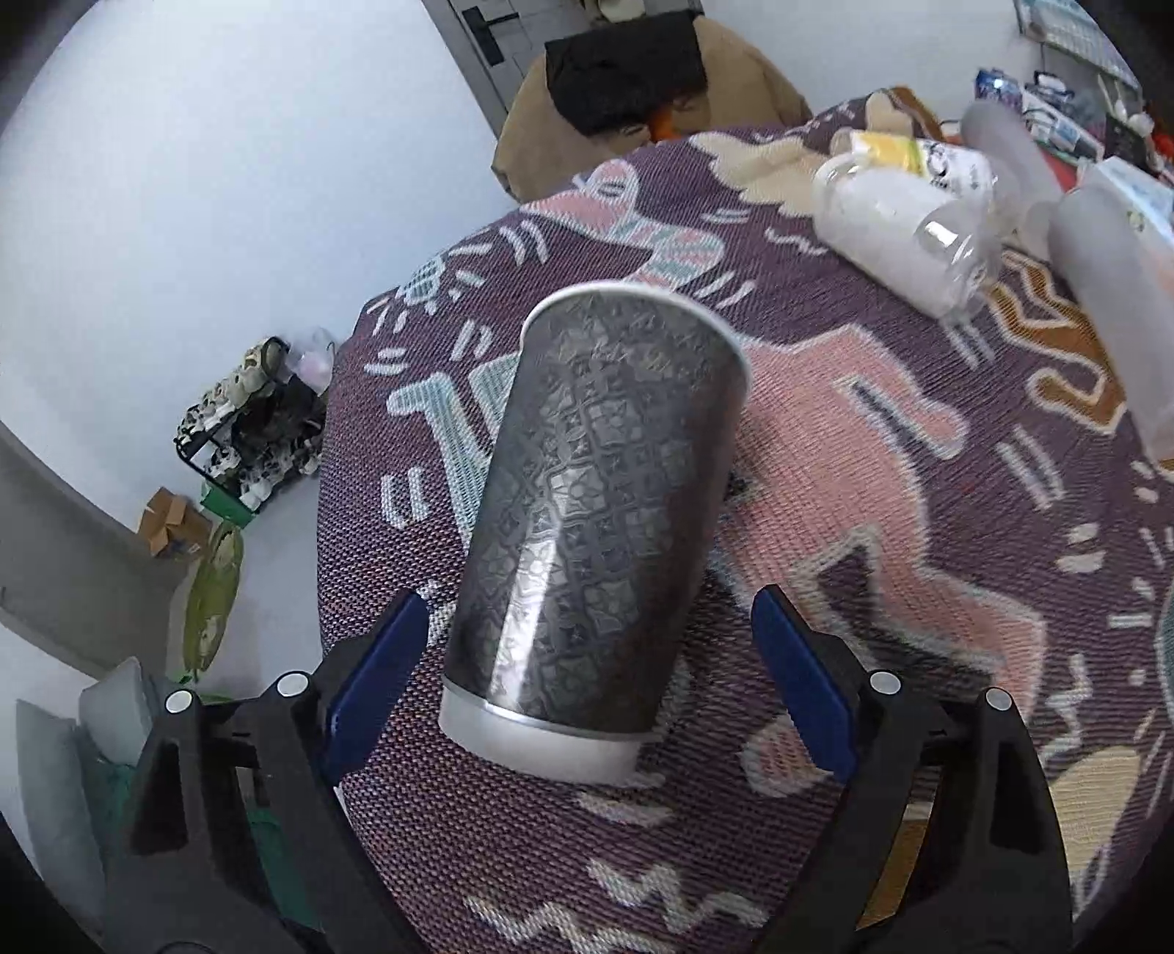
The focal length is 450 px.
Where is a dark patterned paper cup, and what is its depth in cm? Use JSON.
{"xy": [609, 468], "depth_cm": 11.2}
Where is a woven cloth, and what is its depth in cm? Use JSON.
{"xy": [955, 501], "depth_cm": 13.4}
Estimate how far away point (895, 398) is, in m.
0.166
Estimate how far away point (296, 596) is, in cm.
129.6
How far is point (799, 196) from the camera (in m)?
0.272
